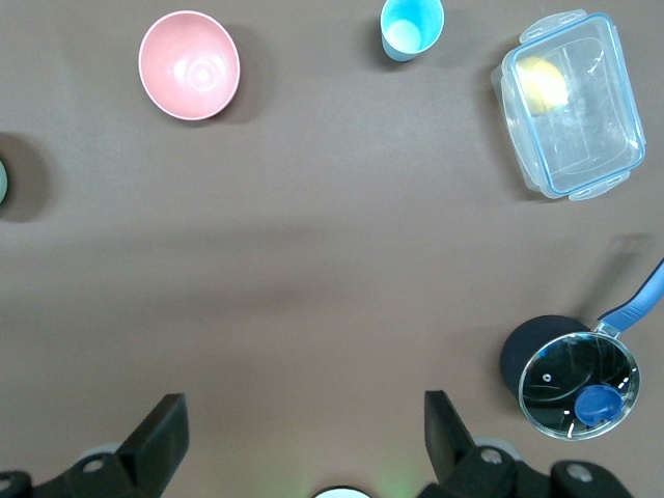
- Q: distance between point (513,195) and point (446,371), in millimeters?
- About 303 millimeters
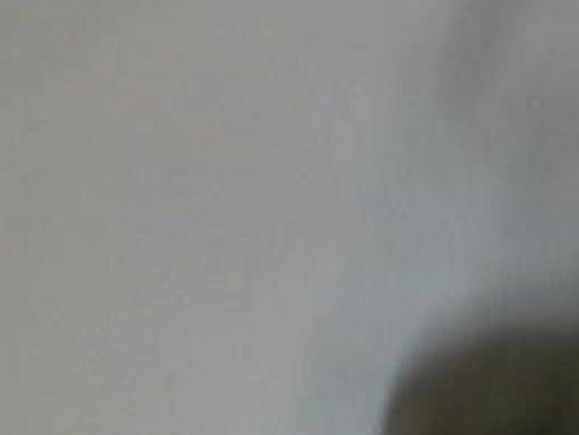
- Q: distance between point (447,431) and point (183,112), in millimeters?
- About 131 millimeters
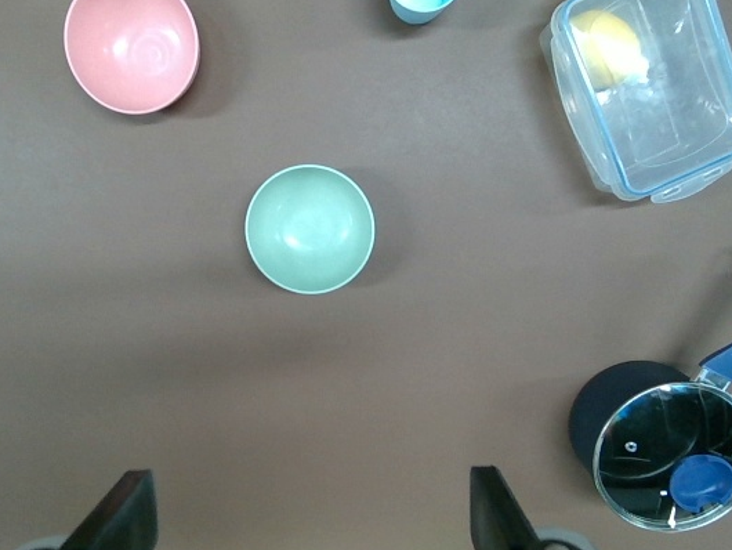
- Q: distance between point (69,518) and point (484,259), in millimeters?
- About 621 millimeters
